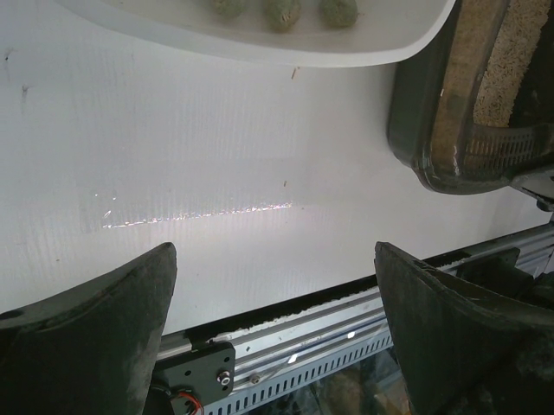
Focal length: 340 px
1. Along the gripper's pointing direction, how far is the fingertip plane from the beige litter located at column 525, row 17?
0.335 m.
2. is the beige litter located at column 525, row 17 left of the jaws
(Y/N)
N.
